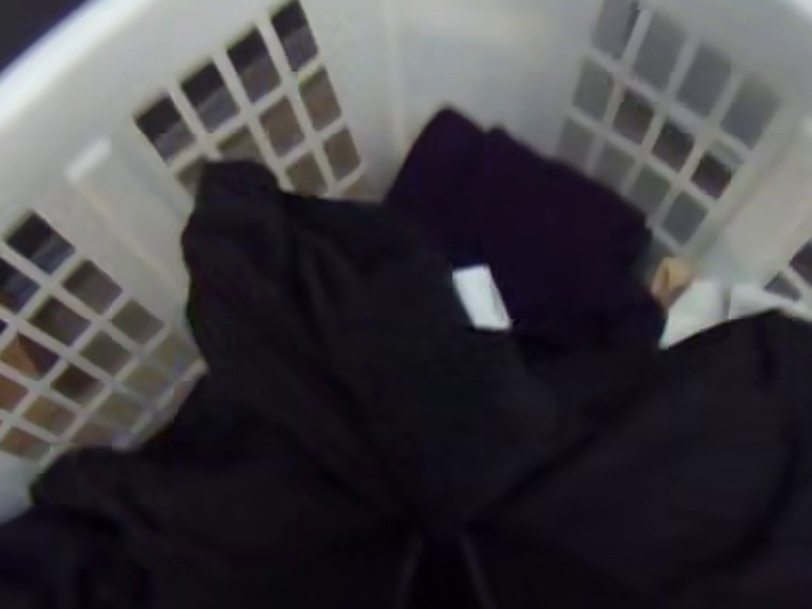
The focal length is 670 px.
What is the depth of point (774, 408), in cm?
21.3
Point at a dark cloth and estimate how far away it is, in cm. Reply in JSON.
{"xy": [513, 213], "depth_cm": 27.8}
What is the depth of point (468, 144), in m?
0.28
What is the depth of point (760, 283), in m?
0.28
